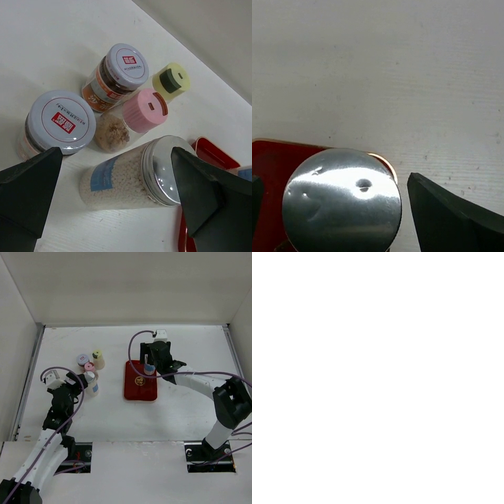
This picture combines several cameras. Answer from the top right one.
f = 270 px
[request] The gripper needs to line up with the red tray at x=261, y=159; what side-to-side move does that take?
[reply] left by 8.3 cm
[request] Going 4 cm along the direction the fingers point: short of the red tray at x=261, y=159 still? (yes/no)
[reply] yes
